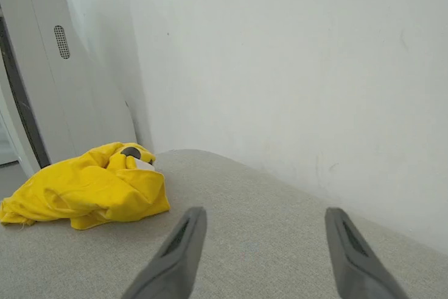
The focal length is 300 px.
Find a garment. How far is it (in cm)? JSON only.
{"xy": [97, 188], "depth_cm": 32.0}
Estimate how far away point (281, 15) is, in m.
0.570
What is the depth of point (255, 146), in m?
0.744
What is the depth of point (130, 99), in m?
1.147
